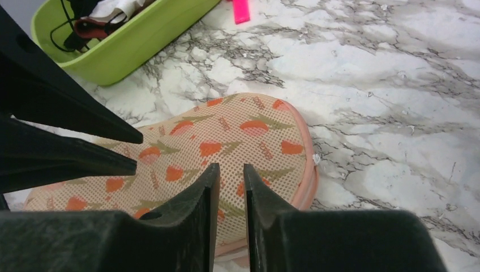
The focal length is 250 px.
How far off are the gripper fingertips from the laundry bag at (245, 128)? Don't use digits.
ten centimetres

